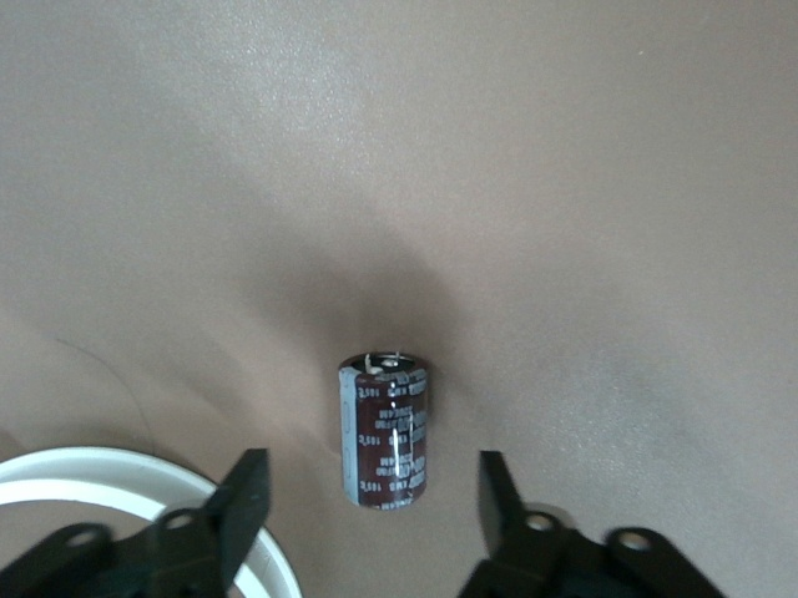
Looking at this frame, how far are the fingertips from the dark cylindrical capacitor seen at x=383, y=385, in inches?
1.5 in, roughly.
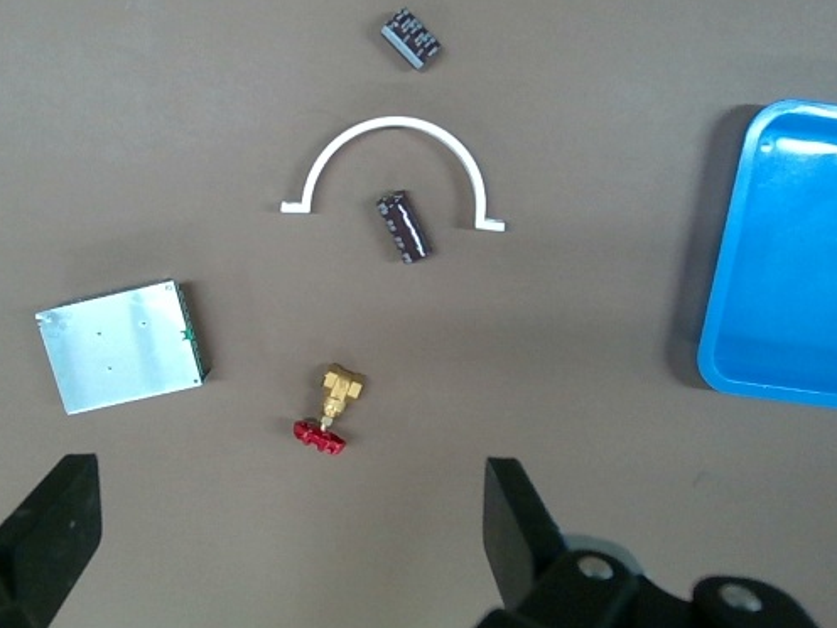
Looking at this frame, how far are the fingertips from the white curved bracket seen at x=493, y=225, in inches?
17.6 in, roughly.
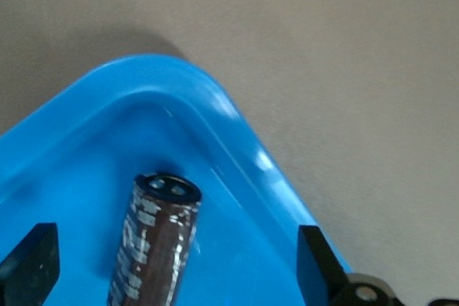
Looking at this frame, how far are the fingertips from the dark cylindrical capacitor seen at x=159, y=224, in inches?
0.6 in, roughly.
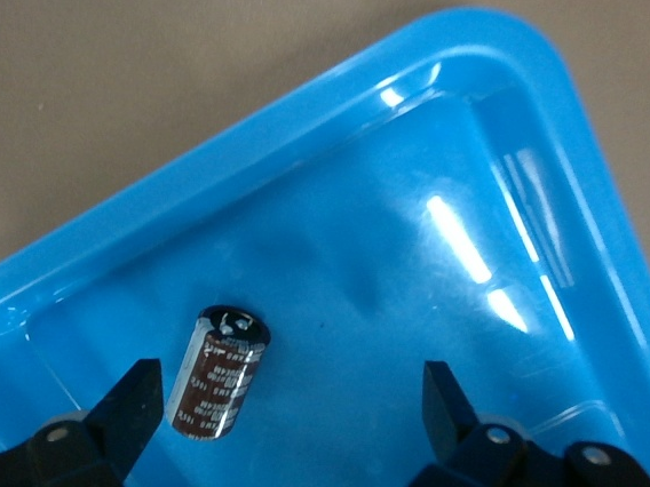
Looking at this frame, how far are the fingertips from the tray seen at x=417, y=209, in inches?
3.3 in, roughly.
